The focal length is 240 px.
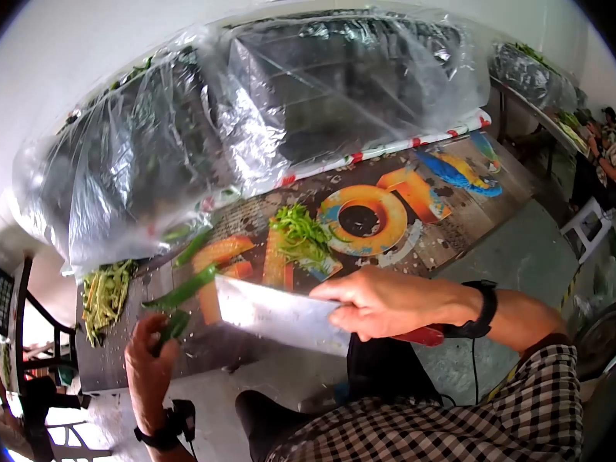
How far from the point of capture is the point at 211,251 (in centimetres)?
38.0

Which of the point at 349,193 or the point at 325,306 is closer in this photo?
the point at 325,306

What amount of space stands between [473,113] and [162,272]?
0.87 meters

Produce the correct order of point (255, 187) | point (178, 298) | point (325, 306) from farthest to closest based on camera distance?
point (255, 187) > point (178, 298) > point (325, 306)

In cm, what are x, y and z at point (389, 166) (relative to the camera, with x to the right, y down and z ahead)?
(16.5, -13.1, 44.8)

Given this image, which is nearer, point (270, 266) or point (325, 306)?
point (325, 306)

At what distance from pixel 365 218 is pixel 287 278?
0.16m

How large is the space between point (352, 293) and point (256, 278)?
18.3cm

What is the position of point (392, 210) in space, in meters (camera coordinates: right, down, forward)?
(0.144, -0.035, 0.385)

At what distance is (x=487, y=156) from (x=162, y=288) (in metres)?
0.77

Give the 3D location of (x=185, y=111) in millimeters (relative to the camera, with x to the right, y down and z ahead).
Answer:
(-206, -205, 325)

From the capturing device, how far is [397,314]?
0.599 feet

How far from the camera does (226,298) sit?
289mm

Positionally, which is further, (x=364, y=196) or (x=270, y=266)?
(x=364, y=196)

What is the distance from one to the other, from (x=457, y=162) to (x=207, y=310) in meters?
0.57

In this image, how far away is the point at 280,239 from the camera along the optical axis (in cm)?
37.5

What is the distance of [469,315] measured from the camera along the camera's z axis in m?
0.17

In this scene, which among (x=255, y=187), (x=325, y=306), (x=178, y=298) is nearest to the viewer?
(x=325, y=306)

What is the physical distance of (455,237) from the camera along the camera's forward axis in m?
0.34

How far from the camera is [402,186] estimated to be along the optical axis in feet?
1.35

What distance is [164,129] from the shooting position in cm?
27.4

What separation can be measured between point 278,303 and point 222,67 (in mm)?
351

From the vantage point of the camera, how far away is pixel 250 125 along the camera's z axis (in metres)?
0.34
